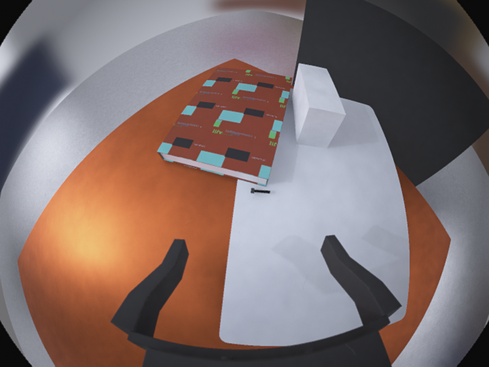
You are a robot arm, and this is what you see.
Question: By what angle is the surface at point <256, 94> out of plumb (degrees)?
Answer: 90

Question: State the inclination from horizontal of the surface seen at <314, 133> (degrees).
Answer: 90

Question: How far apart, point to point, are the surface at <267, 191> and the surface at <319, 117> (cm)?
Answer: 10.4

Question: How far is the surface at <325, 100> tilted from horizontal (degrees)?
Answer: 0

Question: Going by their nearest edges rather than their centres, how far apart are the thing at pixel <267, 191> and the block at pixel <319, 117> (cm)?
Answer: 8.0

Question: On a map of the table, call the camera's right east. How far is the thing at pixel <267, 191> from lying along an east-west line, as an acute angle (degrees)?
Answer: 6

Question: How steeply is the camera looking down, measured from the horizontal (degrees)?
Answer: 66

